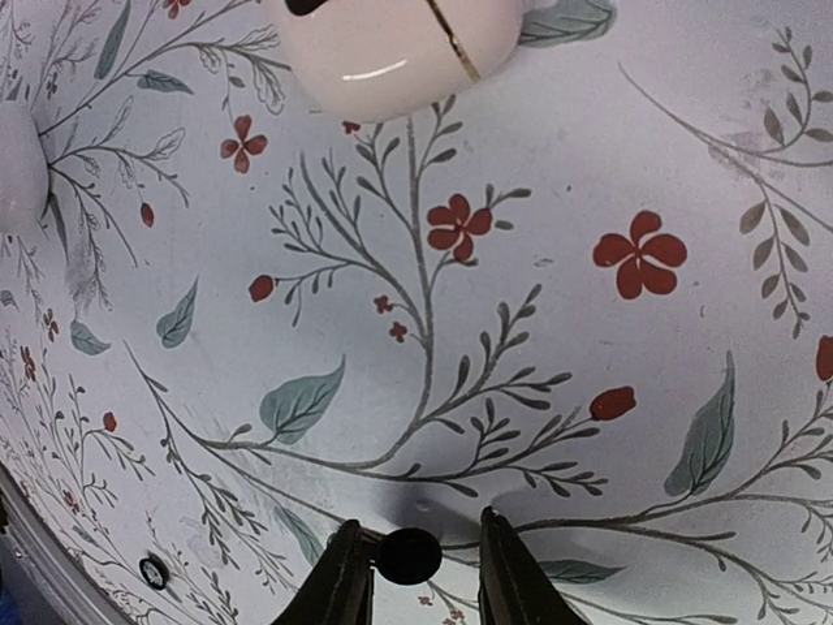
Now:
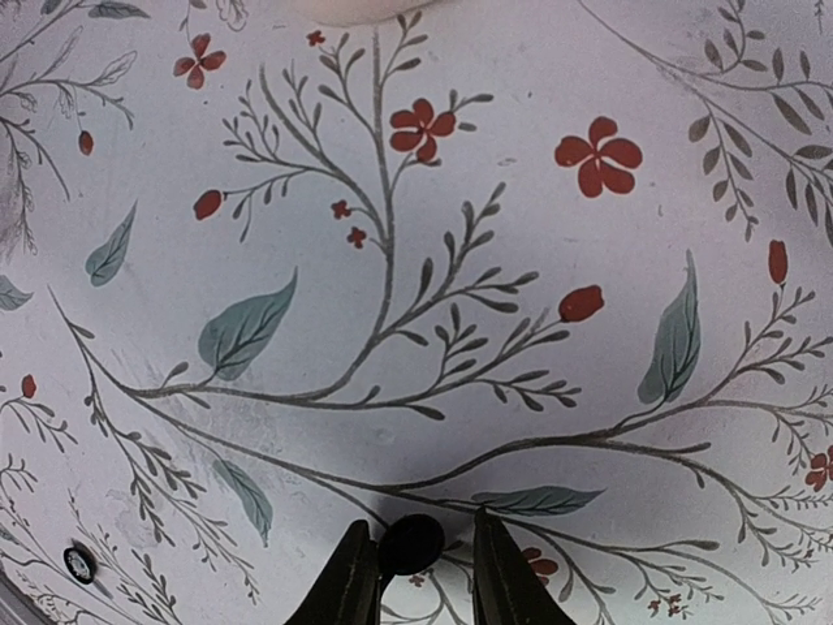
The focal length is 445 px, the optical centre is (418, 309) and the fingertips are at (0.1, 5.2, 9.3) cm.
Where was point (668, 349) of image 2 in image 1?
[698, 447]
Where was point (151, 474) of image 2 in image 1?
[220, 510]
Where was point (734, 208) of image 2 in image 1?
[784, 305]
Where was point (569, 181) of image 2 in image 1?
[607, 282]
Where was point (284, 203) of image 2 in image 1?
[330, 294]
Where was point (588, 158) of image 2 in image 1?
[629, 257]
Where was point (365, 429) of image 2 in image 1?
[407, 497]
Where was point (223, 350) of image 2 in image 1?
[281, 419]
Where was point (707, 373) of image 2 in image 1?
[738, 468]
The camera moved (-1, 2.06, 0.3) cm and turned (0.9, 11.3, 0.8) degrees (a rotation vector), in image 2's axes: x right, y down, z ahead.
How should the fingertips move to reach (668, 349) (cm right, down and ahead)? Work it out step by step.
Same point in image 1: (698, 447)
Lens distortion: too large to triangulate
Depth by eye ≈ 8.2 cm
Right of the camera ≈ 5.2 cm
Down from the camera ≈ 0.8 cm
From the fingertips = (right, down, depth) - fingertips = (5.2, 0.8, 8.2) - (0.1, 5.2, 9.3) = (5.1, -4.4, -1.1) cm
If I closed now, would that point be between the fingertips? no
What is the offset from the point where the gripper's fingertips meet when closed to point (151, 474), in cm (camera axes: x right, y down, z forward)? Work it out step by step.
Same point in image 1: (220, 510)
Lens distortion: too large to triangulate
Depth by eye ≈ 10.5 cm
Right of the camera ≈ -7.6 cm
Down from the camera ≈ 4.7 cm
From the fingertips = (right, down, depth) - fingertips = (-7.6, 4.7, 10.5) - (0.1, 5.2, 9.3) = (-7.7, -0.5, 1.2) cm
If I closed now, would that point be between the fingertips? no
